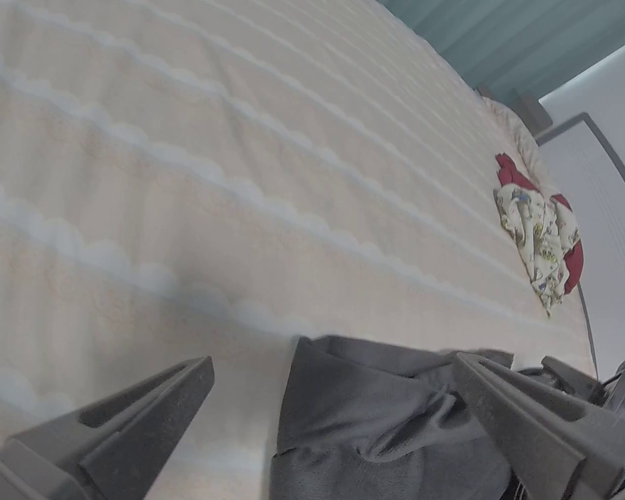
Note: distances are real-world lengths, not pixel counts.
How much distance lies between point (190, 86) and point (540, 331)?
0.655 meters

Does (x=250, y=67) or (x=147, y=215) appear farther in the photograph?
(x=250, y=67)

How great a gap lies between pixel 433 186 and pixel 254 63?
0.264m

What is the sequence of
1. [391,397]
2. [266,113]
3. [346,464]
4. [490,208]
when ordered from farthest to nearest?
[490,208], [266,113], [391,397], [346,464]

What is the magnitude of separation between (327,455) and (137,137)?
0.216 metres

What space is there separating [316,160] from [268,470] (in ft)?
0.737

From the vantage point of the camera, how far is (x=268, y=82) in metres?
0.224

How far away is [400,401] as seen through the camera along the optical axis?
5.93 inches

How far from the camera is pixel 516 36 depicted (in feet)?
2.928

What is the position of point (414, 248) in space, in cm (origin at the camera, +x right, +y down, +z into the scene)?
(10.2, 0.0, 25.3)

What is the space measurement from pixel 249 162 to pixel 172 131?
5.8 centimetres

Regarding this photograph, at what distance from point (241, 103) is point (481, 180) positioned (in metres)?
0.493

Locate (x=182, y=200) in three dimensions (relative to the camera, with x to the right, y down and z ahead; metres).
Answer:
(-0.078, -0.029, 0.147)

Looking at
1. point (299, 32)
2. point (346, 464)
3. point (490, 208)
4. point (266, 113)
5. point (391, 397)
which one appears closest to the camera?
point (346, 464)

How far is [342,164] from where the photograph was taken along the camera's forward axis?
237 mm

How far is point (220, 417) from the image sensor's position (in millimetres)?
118

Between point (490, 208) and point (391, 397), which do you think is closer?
point (391, 397)

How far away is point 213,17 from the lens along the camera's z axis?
217 millimetres

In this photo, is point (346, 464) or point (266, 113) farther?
point (266, 113)

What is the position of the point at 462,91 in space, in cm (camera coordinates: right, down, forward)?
(55.1, -58.5, 77.4)

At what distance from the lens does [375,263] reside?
8.48 inches

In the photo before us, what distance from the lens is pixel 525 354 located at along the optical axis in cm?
32.8

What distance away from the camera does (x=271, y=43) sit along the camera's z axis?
0.252 m
